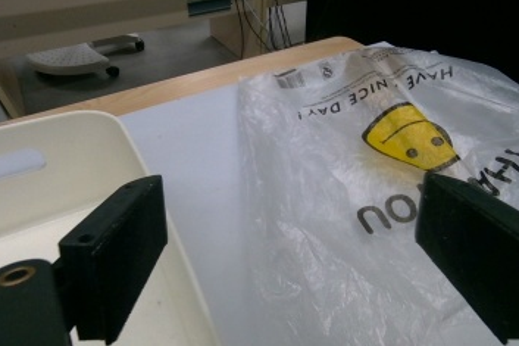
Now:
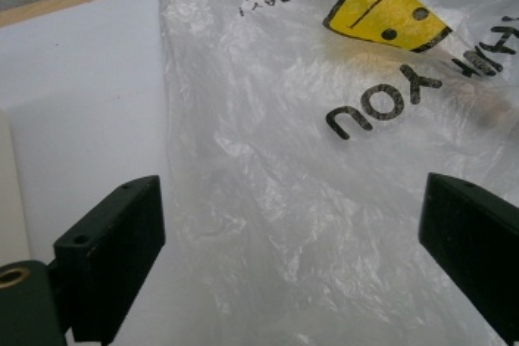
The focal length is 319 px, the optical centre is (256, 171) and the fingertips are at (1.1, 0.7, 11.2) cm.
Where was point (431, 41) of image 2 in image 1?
[442, 165]
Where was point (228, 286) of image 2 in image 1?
[291, 328]
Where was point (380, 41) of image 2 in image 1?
[403, 160]
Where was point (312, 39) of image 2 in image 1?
[352, 148]
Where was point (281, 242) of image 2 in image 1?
[319, 306]
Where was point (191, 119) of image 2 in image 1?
[263, 207]
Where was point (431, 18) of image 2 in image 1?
[445, 146]
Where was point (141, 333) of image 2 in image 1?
out of view
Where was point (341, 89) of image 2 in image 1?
[371, 192]
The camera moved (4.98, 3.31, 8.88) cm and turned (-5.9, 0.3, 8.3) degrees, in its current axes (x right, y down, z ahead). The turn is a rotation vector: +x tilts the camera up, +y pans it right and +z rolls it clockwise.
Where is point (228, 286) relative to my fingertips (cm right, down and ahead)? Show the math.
In image 1: (291, 328)
Lens distortion: small
Without the rotation = (291, 328) rotated by (5.9, -0.3, -8.3) degrees = (307, 283)
Parallax in x = 307 - 228 = 79 px
Pixels from centre = 307 - 256 = 51 px
Depth = (focal length × move right - pixels from centre × move ahead) / parallax = (319 × 4.98 - 51 × 8.88) / 79 = (1588.62 - 452.88) / 79 = 1135.74 / 79 = 14.4 cm
Right of the camera = (x - centre x) × depth / focal length = (228 - 256) × 14.4 / 319 = -1.3 cm
Down from the camera = (y - centre y) × depth / focal length = (286 - 171) × 14.4 / 319 = 5.2 cm
From the fingertips = (right, down, depth) - fingertips = (-1.3, 5.2, 14.4) - (1.1, 0.7, 11.2) = (-2.4, 4.5, 3.2) cm
Between the fingers? no
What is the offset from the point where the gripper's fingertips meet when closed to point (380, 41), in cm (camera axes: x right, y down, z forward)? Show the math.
In image 1: (403, 160)
Lens distortion: small
Without the rotation = (403, 160) rotated by (5.9, -0.3, -8.3) degrees = (397, 106)
Parallax in y = 106 - 41 = 65 px
Pixels from centre = 106 - 171 = -65 px
Depth = (focal length × move down - pixels from centre × move ahead) / parallax = (319 × 3.31 - (-65) × 8.88) / 65 = (1055.89 - (-577.2)) / 65 = 1633.09 / 65 = 25.1 cm
Right of the camera = (x - centre x) × depth / focal length = (380 - 256) × 25.1 / 319 = 9.8 cm
Down from the camera = (y - centre y) × depth / focal length = (41 - 171) × 25.1 / 319 = -10.2 cm
From the fingertips = (right, down, depth) - fingertips = (9.8, -10.2, 25.1) - (1.1, 0.7, 11.2) = (8.7, -10.9, 13.9) cm
Between the fingers? no
